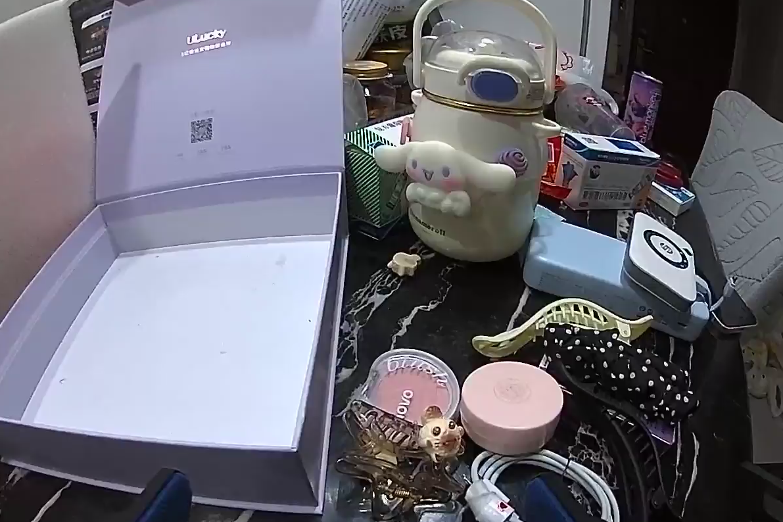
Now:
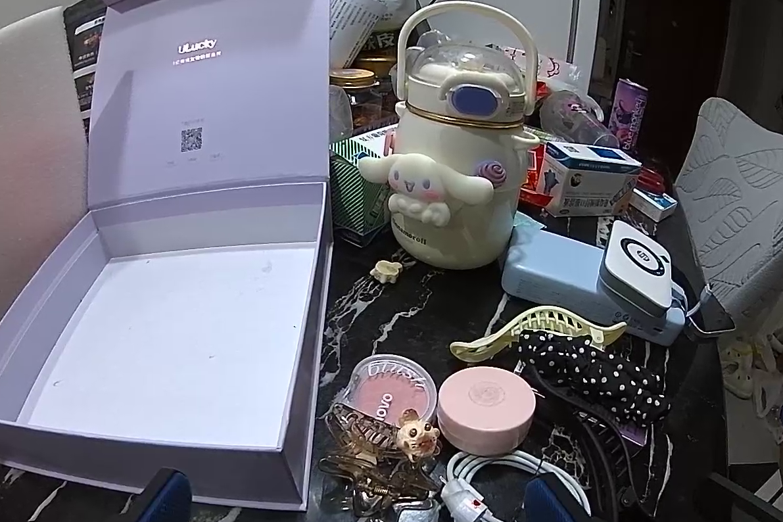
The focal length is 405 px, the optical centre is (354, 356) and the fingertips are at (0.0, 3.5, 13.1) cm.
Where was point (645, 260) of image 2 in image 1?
[668, 252]
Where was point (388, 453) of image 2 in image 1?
[409, 452]
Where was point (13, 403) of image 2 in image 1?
[17, 401]
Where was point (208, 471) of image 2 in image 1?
[219, 472]
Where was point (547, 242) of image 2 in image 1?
[569, 235]
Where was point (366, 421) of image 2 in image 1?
[386, 419]
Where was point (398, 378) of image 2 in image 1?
[419, 374]
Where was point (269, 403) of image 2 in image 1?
[283, 401]
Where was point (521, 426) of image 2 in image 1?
[548, 424]
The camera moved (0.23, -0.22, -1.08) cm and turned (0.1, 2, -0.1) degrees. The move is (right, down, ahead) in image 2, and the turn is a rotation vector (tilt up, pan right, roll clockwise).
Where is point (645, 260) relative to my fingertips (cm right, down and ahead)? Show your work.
Match in image 1: (668, 252)
Lens distortion: too large to triangulate
Depth by eye ≈ 23.8 cm
Right of the camera ≈ 21.7 cm
Down from the camera ≈ -7.2 cm
From the fingertips = (right, down, depth) - fingertips = (21.7, -7.2, 23.8) - (0.0, 3.5, 13.1) = (21.7, -10.7, 10.7) cm
Between the fingers? no
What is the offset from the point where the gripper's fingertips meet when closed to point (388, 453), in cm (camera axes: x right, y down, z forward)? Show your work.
Match in image 1: (409, 452)
Lens distortion: small
Without the rotation = (409, 452) rotated by (-0.1, -2, 0.1) degrees = (395, 452)
Shift in x = 395 - 388 = 7 px, too small to triangulate
Depth by eye ≈ 18.4 cm
Right of the camera = (x - centre x) · depth / focal length = (388 - 354) · 18.4 / 405 = 1.5 cm
Down from the camera = (y - centre y) · depth / focal length = (453 - 356) · 18.4 / 405 = 4.4 cm
From the fingertips = (right, down, depth) - fingertips = (1.5, 4.4, 18.4) - (0.0, 3.5, 13.1) = (1.5, 0.9, 5.3) cm
Between the fingers? no
